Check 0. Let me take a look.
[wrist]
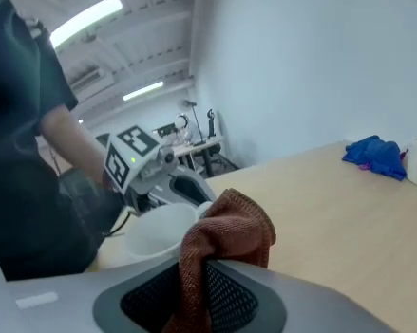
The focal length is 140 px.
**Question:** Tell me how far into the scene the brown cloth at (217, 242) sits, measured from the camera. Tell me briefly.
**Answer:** The depth of the brown cloth at (217, 242) is 3.7 inches.

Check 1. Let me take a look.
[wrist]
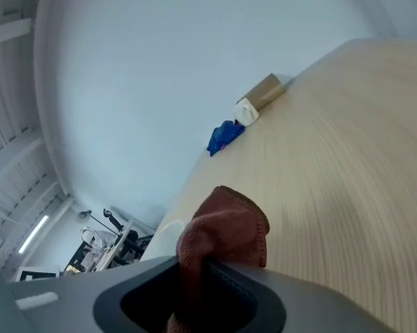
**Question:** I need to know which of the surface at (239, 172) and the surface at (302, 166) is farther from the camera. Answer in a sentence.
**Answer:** Ranking the surface at (239, 172) and the surface at (302, 166) by depth, the farther comes out as the surface at (239, 172).

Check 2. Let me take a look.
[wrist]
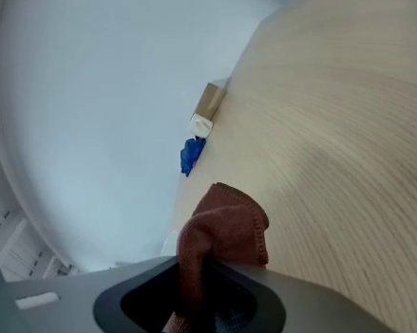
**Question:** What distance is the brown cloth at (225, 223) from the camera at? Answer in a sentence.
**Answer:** The brown cloth at (225, 223) appears at a camera distance of 3.6 inches.

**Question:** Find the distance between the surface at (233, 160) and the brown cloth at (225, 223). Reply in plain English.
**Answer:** Straight-line distance, the surface at (233, 160) to the brown cloth at (225, 223): 9.1 inches.

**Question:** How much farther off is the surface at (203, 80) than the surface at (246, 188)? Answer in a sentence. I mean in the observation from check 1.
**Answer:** Along the depth axis, the surface at (203, 80) lies beyond the surface at (246, 188) by 15.8 inches.

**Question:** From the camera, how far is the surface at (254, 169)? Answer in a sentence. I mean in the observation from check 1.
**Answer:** Seen from the camera, the surface at (254, 169) lies at a depth of 12.3 inches.

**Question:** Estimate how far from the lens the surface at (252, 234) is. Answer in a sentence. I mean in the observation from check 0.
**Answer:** The z-distance from the camera to the surface at (252, 234) is 3.9 inches.

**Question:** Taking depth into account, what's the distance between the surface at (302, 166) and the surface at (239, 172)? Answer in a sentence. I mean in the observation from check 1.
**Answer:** A string stretched from the surface at (302, 166) to the surface at (239, 172) would measure 6.7 inches.

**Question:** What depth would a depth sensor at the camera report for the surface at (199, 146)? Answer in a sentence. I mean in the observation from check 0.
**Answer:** The estimated depth of the surface at (199, 146) from the camera is 60.6 inches.

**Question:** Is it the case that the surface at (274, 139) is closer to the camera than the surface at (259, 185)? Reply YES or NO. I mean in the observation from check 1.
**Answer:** NO.

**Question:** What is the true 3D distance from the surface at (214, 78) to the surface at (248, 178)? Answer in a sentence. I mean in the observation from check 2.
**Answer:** The real-world distance between the surface at (214, 78) and the surface at (248, 178) is approximately 24.2 inches.

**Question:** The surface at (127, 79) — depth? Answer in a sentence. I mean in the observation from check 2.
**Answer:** The range from the camera to the surface at (127, 79) is 23.8 inches.

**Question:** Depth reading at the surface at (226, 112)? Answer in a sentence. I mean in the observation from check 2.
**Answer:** Seen from the camera, the surface at (226, 112) lies at a depth of 20.1 inches.

